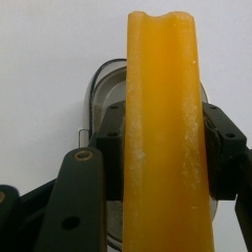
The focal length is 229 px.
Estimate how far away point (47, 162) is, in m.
0.18
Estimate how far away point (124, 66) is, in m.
0.16
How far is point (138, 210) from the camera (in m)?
0.08
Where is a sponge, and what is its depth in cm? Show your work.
Pixel: (162, 136)
Edges: (125, 131), (204, 131)
Apparent span = 204 - 125 = 79 px
True span ~ 3.0 cm
Distance = focal length * true span / apparent span = 229 * 3.0 / 79 = 8.7 cm
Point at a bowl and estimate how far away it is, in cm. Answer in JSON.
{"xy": [100, 89], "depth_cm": 16.5}
